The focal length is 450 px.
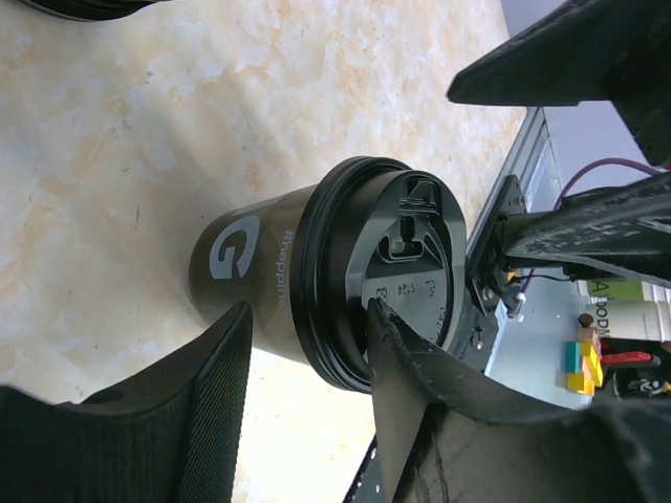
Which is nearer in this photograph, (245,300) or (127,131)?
(245,300)

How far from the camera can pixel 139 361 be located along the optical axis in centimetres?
19.2

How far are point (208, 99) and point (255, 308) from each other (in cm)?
12.2

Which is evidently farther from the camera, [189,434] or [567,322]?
[567,322]

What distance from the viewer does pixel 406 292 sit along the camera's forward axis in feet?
0.549

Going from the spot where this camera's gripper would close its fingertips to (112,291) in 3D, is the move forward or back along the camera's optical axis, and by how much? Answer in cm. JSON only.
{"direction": "forward", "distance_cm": 3.4}

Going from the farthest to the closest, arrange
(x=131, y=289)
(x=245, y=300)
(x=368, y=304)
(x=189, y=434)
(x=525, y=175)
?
(x=525, y=175) > (x=131, y=289) > (x=245, y=300) > (x=368, y=304) > (x=189, y=434)

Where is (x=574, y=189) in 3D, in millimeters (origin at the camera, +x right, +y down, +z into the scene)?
(400, -105, 784)

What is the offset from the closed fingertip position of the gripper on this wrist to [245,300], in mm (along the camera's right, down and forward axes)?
(-25, -1, 19)

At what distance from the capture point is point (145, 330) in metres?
0.194

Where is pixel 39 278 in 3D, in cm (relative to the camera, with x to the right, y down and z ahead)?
(-11.0, 1.0, 16.1)

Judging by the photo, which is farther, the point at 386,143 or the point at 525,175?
the point at 525,175

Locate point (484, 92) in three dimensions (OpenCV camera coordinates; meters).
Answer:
(0.057, -0.061, 0.177)

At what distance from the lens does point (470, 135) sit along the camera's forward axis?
0.496 meters

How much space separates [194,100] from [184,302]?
9.9 cm

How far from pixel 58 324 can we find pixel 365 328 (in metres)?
0.117

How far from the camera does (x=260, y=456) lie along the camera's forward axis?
0.801 feet

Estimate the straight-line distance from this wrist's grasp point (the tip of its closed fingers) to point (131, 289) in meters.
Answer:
0.089

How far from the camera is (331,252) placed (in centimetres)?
14.3

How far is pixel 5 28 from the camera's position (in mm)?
155

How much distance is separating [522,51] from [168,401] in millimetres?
165

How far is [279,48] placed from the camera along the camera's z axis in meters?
0.268

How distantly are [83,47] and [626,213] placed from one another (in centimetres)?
20.4

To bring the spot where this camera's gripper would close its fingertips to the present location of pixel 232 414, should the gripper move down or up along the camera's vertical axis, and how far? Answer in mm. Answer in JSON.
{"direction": "down", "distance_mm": 19}

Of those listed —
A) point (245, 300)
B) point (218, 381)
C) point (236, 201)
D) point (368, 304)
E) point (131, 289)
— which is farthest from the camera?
point (236, 201)

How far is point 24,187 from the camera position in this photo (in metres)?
0.158

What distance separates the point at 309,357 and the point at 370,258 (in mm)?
38
